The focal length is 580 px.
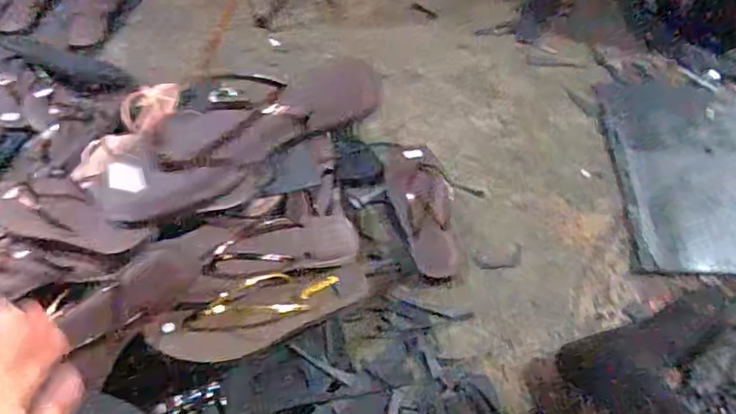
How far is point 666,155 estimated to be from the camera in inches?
37.52

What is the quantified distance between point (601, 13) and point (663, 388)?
722mm

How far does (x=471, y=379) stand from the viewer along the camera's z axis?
689 millimetres

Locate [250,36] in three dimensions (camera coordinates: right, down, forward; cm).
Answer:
(-22.9, -33.2, 113.1)

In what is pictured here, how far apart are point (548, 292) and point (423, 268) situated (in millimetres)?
170

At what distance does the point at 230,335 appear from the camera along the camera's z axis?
638 mm

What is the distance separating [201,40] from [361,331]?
2.305 ft

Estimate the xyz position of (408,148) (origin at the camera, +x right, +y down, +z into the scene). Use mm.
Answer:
(63, -90, 897)

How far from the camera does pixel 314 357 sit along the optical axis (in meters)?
0.678

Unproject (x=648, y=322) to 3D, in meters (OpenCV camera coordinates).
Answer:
(0.359, 0.148, 0.742)

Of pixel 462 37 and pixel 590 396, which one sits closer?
pixel 590 396

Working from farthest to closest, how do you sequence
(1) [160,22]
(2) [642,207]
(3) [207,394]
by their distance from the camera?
(1) [160,22], (2) [642,207], (3) [207,394]

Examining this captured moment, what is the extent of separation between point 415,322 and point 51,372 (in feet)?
1.478

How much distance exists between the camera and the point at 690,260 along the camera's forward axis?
0.807 meters

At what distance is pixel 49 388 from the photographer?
0.365 m

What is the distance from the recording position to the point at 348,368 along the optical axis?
2.238 feet

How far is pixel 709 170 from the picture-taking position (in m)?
0.909

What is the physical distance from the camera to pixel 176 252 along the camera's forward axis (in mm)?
636

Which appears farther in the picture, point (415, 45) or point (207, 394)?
point (415, 45)

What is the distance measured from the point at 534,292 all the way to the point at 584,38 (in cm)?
57.5

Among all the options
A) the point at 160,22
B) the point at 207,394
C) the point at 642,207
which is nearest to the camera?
the point at 207,394

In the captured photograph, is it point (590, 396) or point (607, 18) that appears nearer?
point (590, 396)

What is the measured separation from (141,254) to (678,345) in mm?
648
